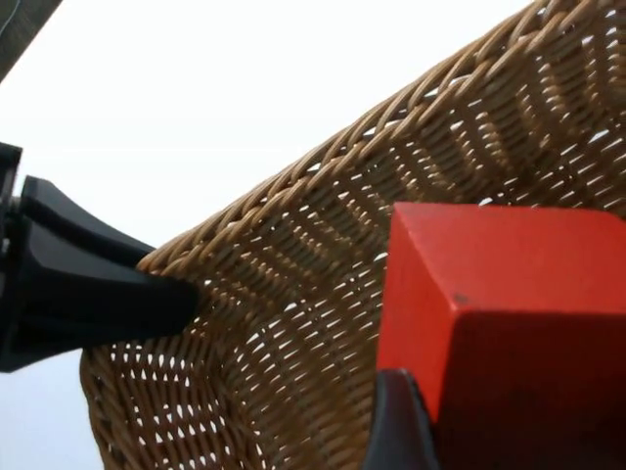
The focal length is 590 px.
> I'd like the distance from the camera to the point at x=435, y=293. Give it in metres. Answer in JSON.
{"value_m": 0.103}
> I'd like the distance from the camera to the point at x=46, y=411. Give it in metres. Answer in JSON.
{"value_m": 0.468}
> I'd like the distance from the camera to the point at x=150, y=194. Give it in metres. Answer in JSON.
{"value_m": 0.492}
